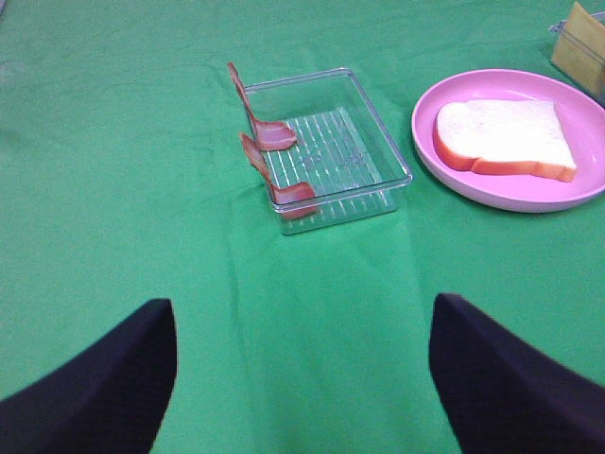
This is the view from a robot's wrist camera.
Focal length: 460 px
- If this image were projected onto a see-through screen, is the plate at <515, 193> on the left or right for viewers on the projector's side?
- Right.
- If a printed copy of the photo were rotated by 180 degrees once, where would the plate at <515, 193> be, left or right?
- Left.
